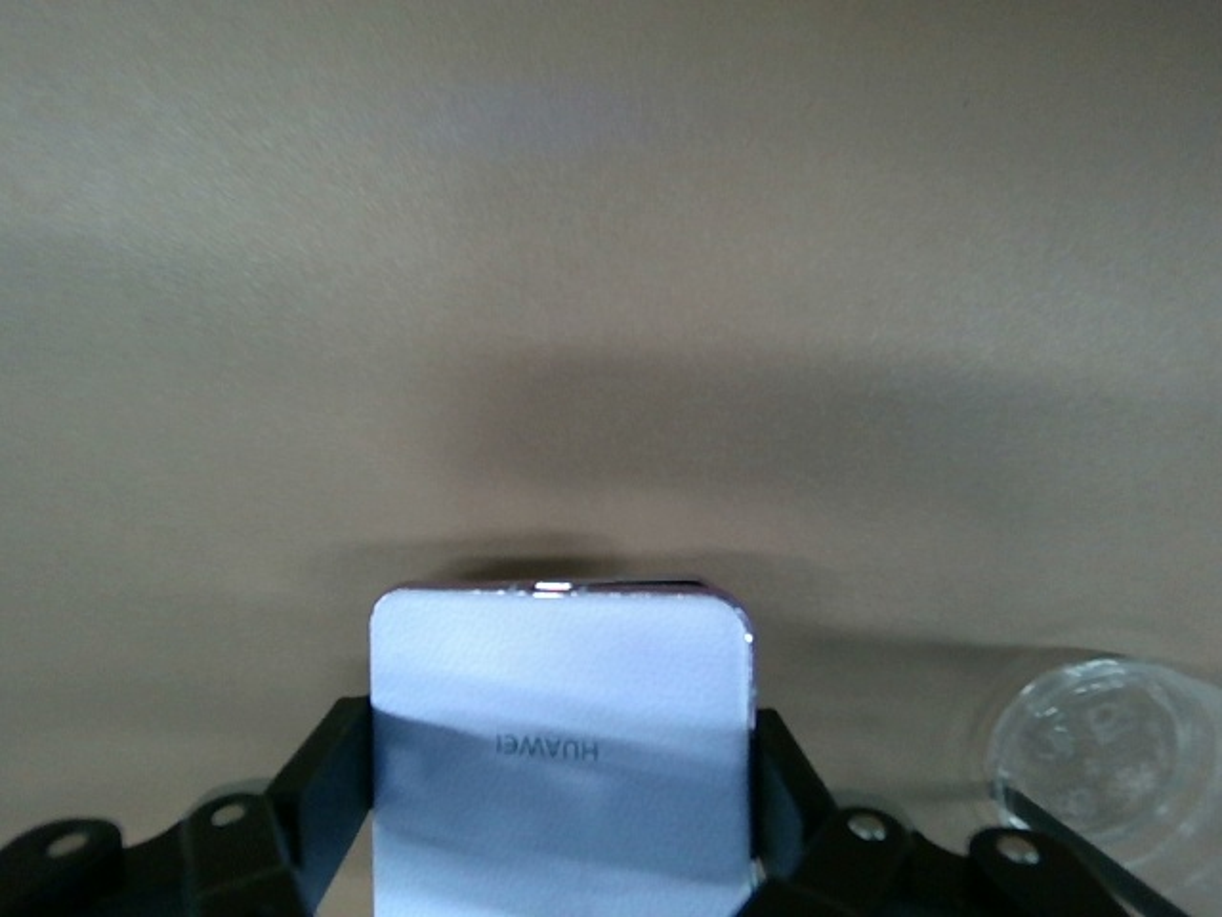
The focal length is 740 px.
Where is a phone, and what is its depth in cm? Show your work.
Position in the image: (562, 725)
Edges: (375, 749), (747, 749)
Span in the image = 747 - 375 = 372 px
Actual span ≈ 7.0 cm
Depth = focal length · actual span / span in the image = 740 · 7.0 / 372 = 13.9 cm
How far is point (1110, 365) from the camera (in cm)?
17.5
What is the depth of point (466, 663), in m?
0.138
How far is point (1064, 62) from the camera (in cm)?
16.1
